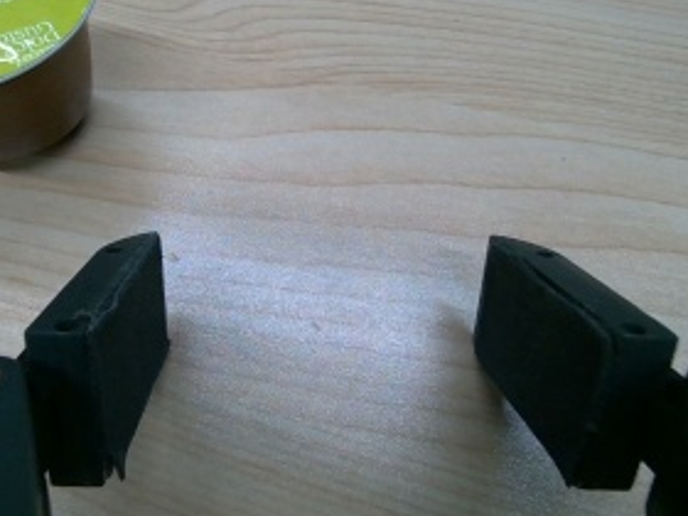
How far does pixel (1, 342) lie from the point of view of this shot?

9.9 cm

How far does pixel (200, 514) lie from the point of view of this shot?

8.9 cm

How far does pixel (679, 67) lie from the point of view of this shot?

15.8 cm

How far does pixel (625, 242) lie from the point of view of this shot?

12.7 cm

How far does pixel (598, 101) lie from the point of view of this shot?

14.8 cm

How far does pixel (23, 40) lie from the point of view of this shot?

8.9 cm

